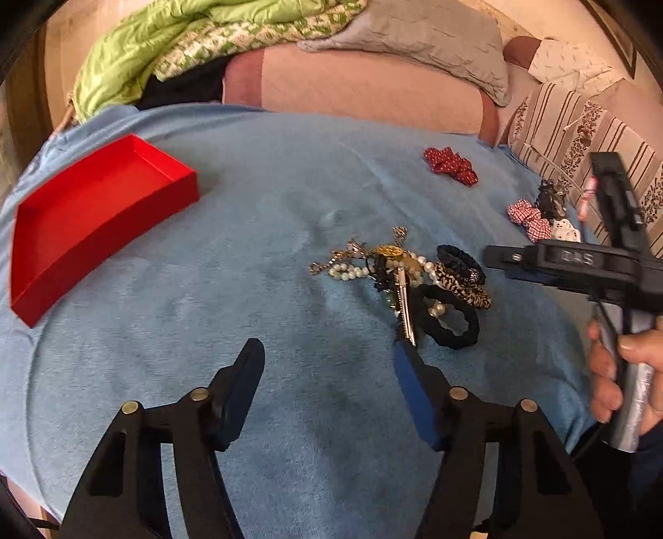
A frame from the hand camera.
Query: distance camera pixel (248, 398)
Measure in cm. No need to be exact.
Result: 9
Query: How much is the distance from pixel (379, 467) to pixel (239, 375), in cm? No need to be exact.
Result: 10
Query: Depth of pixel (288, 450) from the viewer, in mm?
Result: 113
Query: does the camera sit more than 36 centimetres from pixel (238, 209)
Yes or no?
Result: no
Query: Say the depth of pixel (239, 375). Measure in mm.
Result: 83
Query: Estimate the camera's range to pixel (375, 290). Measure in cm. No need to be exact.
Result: 19
